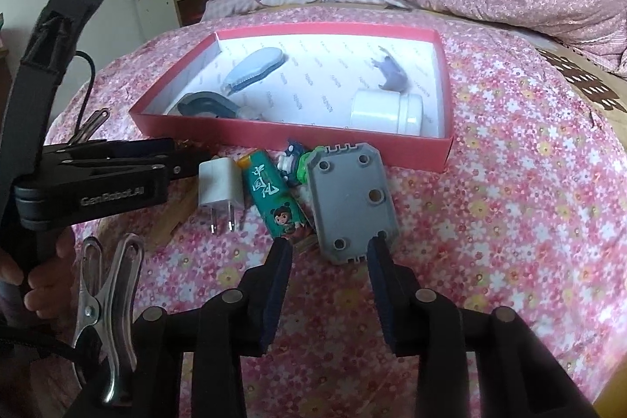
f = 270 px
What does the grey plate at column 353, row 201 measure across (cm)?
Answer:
Just about 4.5 cm.
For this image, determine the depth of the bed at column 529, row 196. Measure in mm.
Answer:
150 mm, roughly.
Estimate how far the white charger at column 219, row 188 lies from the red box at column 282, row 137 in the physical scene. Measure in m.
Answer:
Straight line: 0.054 m.
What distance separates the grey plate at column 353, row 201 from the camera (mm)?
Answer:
Approximately 151 mm.
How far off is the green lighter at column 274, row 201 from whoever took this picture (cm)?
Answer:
15.9 cm from the camera.
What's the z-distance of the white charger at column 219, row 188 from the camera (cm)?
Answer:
Estimated at 15.2 cm.
